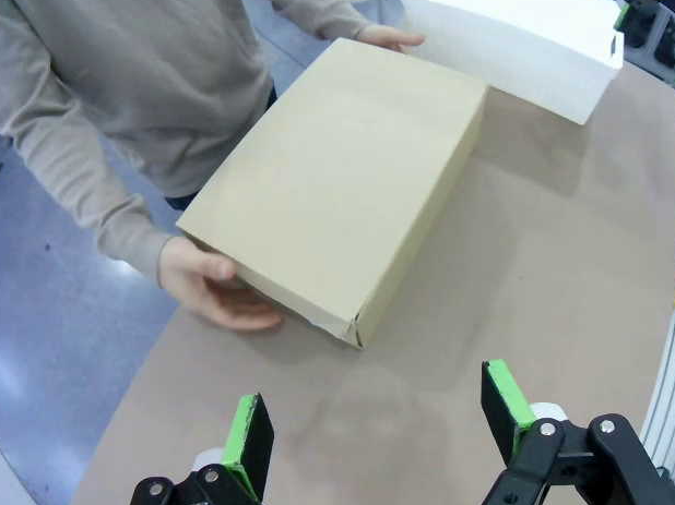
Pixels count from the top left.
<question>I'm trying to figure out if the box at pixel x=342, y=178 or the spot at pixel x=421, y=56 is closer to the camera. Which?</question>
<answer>The box at pixel x=342, y=178</answer>
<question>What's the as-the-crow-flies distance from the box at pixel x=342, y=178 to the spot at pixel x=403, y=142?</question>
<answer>Approximately 78mm</answer>
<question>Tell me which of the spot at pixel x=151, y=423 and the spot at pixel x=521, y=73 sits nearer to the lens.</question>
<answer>The spot at pixel x=151, y=423</answer>
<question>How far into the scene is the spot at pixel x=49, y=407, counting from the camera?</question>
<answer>Approximately 1378mm</answer>
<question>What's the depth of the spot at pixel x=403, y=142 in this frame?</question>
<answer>Approximately 402mm</answer>
